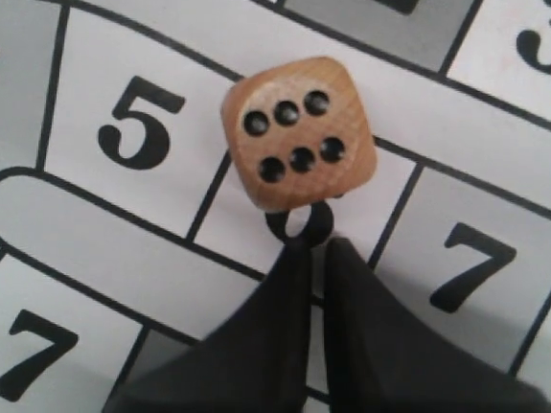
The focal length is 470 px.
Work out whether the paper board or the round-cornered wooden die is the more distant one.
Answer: paper board
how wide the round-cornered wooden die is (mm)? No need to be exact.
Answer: 28
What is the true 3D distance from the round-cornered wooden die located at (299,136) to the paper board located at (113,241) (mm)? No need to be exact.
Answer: 64
